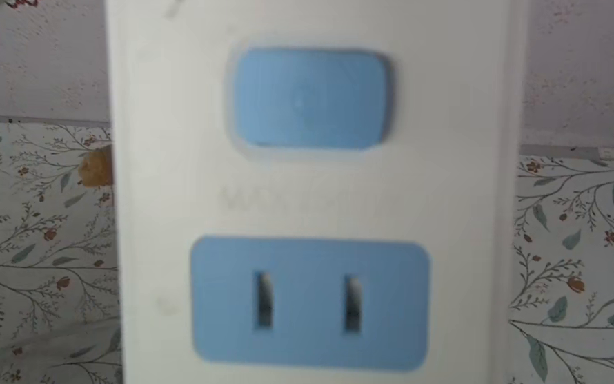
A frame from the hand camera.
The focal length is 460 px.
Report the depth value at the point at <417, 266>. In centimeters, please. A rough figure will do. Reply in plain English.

The camera is 6 cm from the point at <417, 266>.

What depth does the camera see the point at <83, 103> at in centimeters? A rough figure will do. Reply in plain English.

Close to 72 cm.

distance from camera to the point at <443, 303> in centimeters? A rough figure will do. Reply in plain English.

6 cm from the camera.

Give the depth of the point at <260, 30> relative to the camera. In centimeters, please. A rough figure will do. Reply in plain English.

I'd estimate 6 cm.

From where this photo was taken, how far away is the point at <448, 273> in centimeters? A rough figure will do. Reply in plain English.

It's roughly 6 cm from the lens.

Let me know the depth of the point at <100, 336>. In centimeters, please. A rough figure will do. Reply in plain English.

Somewhere near 51 cm.

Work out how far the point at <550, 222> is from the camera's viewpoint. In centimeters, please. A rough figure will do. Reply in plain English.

It's about 53 cm away.

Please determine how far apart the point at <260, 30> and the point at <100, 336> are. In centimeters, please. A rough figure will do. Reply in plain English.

Approximately 53 cm.

